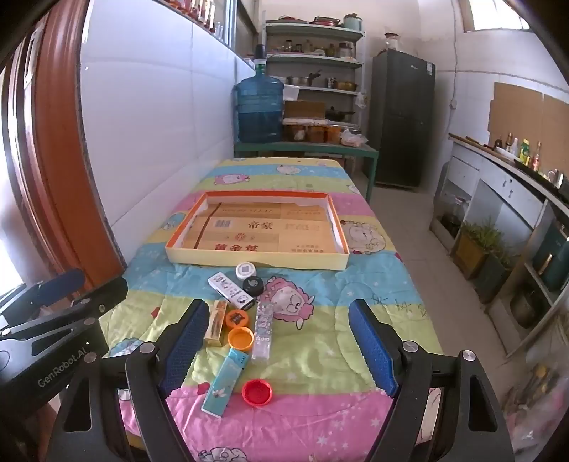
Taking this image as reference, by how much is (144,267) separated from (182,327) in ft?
1.06

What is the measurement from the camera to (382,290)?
304 millimetres

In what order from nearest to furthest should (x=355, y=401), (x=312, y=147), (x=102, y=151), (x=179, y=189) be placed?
(x=355, y=401)
(x=102, y=151)
(x=179, y=189)
(x=312, y=147)

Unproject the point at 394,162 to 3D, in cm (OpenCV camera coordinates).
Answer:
(113.5, -71.7, 200.0)

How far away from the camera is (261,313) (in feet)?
0.82

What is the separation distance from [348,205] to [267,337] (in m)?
0.41

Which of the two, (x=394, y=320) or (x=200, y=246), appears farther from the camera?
(x=200, y=246)

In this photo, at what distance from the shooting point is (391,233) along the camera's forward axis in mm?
1411

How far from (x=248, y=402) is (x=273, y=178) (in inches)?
24.47

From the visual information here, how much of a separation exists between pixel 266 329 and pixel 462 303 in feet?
3.93

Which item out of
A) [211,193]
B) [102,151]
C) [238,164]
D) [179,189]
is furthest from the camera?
[238,164]

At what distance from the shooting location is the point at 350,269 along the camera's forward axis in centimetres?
34.3

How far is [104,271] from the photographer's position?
279 millimetres

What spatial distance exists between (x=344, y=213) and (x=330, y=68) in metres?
2.29

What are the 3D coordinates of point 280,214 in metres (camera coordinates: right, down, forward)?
(-0.009, -0.036, 0.479)

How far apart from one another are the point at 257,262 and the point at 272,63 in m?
2.46

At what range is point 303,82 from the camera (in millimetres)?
1843

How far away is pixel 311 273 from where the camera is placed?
0.33m

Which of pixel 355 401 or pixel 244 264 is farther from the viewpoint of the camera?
pixel 244 264

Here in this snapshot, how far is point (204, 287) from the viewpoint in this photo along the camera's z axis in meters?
0.30

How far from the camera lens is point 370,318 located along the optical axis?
9.1cm

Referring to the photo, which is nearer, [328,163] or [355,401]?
[355,401]

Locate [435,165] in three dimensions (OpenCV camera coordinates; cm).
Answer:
(162.4, -73.0, 188.5)
